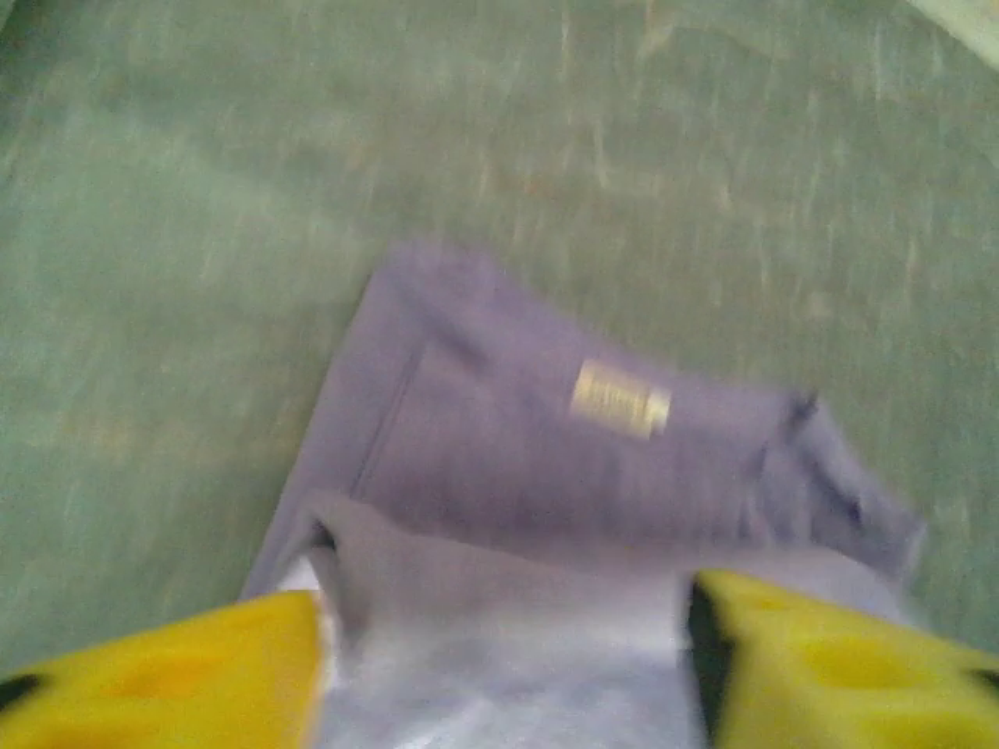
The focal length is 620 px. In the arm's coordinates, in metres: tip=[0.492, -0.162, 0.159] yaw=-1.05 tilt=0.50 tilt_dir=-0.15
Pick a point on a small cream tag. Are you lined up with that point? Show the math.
Small cream tag: pixel (622, 398)
Where the gripper would land: (379, 447)
Error right in the image ≈ 0.101 m
Error up in the image ≈ 0.013 m
Image right, in the arm's axes = (cos(yaw), sin(yaw)) = (cos(-1.05), sin(-1.05)) = (0.498, -0.867)
Image up, in the arm's axes = (-sin(yaw), cos(yaw)) = (0.867, 0.498)
Move = error right × image right + error up × image up = 0.101 × (0.498, -0.867) + 0.013 × (0.867, 0.498) = (0.062, -0.081) m
Goal = tip + move = (0.492, -0.162) + (0.062, -0.081) = (0.554, -0.243) m
Length of the move = √(0.062² + (-0.081)²) = 0.102 m
Lined up (within 0.02 m)? 0.102 ≥ 0.02, so no
